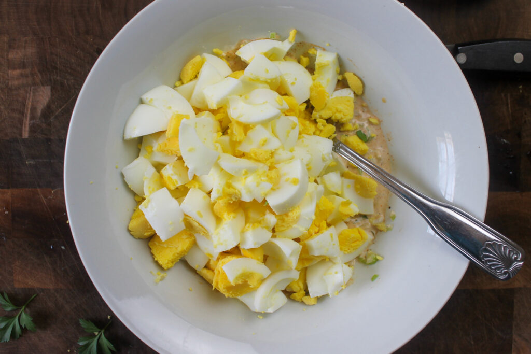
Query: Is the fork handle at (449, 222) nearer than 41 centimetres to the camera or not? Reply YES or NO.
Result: YES
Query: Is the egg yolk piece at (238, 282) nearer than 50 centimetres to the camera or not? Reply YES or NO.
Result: YES
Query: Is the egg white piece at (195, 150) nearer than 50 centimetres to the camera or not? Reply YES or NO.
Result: YES
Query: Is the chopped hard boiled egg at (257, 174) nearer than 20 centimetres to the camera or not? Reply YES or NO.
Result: NO
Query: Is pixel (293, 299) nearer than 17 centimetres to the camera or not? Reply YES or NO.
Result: NO
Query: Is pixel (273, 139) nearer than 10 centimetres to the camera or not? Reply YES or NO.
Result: NO
